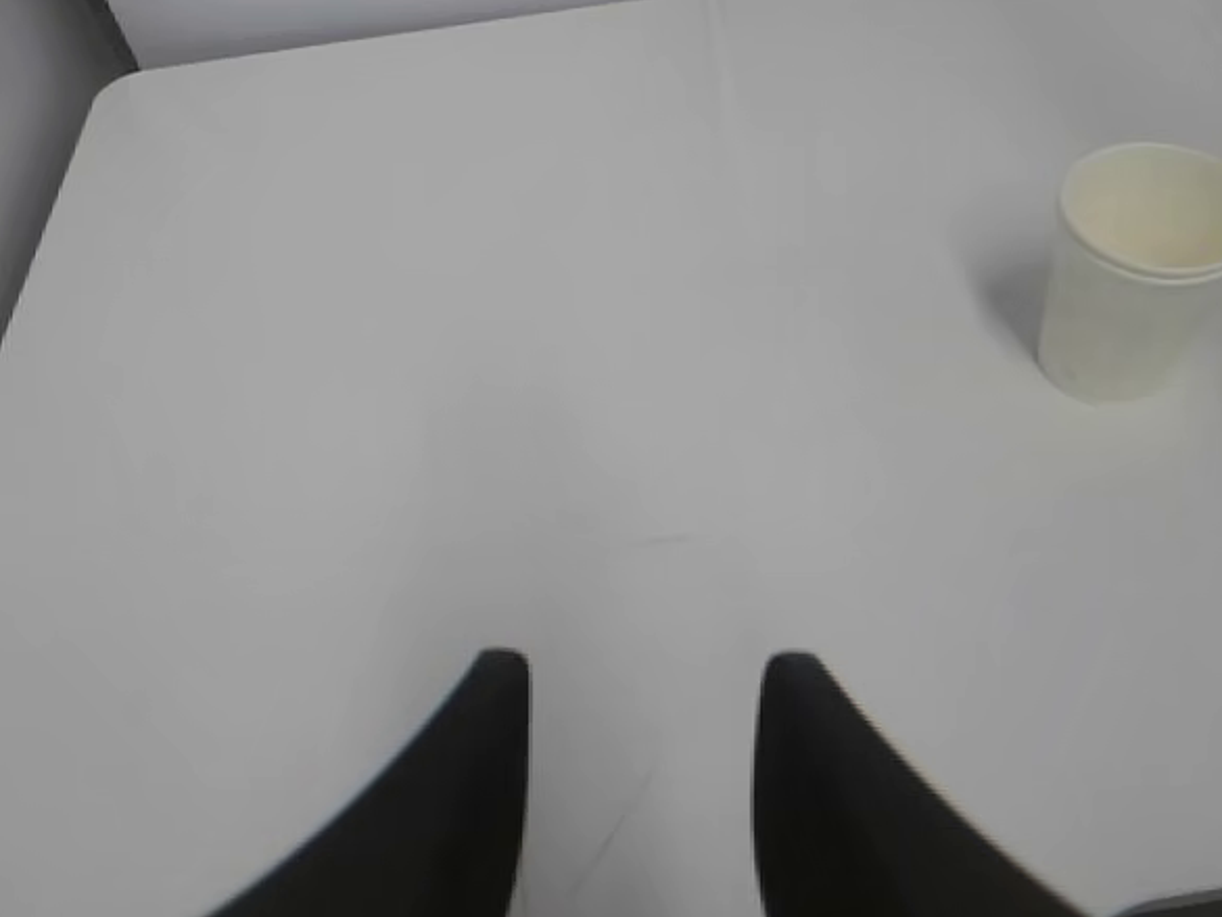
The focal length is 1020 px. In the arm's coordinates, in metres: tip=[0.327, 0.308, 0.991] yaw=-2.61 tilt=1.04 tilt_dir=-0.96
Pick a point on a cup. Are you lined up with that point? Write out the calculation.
Cup: pixel (1162, 218)
Going straight down, the gripper lands: below the picture
Offset right in the picture: about 0.185 m
Offset up in the picture: about 0.274 m
Picture right, in the arm's axes = (cos(yaw), sin(yaw)) = (cos(-2.61), sin(-2.61)) = (-0.862, -0.507)
Picture up, in the arm's axes = (-sin(yaw), cos(yaw)) = (0.507, -0.862)
Move = offset right * picture right + offset up * picture up = 0.185 * (-0.862, -0.507) + 0.274 * (0.507, -0.862) = (-0.021, -0.330) m
Target = tip + move = (0.327, 0.308) + (-0.021, -0.330) = (0.306, -0.022) m
Distance to move = sqrt((-0.021)^2 + (-0.330)^2) = 0.331 m
Lined up (within 0.02 m)? 0.331 >= 0.02, so no
